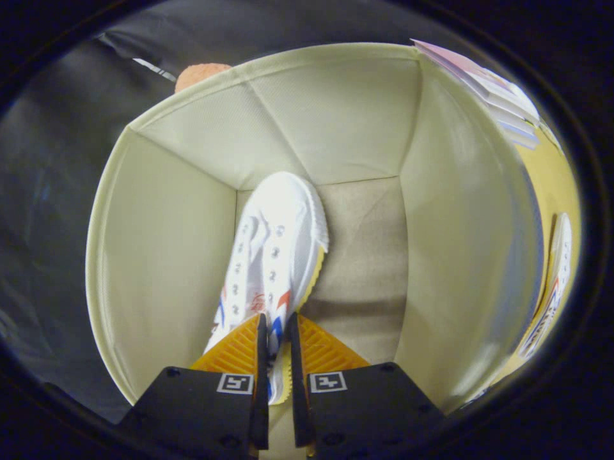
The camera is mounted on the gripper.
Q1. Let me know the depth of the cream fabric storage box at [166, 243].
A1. Approx. 5.5 inches

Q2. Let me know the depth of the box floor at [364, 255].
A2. Approx. 8.6 inches

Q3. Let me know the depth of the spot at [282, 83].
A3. Approx. 3.3 inches

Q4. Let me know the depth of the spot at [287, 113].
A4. Approx. 4.5 inches

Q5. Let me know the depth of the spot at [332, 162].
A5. Approx. 7.2 inches

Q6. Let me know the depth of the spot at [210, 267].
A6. Approx. 7.5 inches

